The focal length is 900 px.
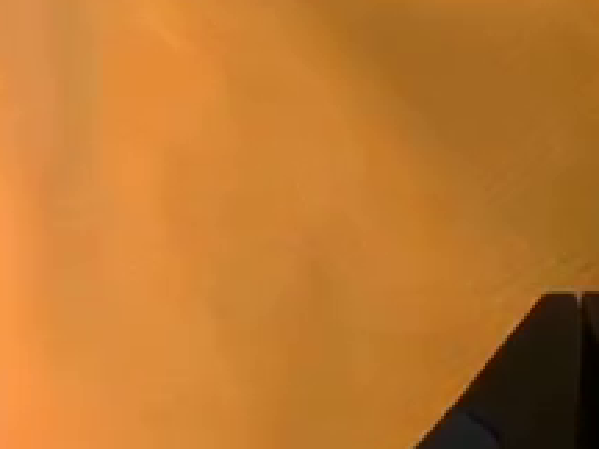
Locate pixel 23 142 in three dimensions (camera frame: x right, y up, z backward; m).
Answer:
(-0.052, 0.016, -0.190)

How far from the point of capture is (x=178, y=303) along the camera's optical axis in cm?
16.1

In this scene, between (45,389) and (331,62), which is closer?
(331,62)

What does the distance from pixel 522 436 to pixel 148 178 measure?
11.1 centimetres

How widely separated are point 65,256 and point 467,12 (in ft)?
0.304

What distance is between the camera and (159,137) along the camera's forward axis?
0.545ft

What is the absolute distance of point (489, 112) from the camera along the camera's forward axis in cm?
12.3

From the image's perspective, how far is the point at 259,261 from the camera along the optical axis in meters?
0.150

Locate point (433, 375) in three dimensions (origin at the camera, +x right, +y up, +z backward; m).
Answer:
(0.019, -0.021, -0.127)

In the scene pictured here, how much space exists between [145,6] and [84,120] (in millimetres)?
25

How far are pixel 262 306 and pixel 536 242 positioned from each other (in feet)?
0.162

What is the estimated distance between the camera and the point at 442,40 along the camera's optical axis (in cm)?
12.7

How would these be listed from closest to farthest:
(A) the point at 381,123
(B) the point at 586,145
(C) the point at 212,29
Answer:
1. (B) the point at 586,145
2. (A) the point at 381,123
3. (C) the point at 212,29

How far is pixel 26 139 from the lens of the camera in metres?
0.190

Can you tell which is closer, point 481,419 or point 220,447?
point 481,419

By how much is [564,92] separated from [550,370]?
49 mm

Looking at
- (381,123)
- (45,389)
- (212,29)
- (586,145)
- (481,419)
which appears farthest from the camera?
(45,389)

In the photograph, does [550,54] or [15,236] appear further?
[15,236]

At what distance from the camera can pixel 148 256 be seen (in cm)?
16.6

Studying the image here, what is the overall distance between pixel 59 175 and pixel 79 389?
4.0cm

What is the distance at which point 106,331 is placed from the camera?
6.74 inches

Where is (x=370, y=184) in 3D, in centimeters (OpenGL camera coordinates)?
(1.1, 0.6, -13.6)

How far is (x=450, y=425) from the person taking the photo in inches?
2.80
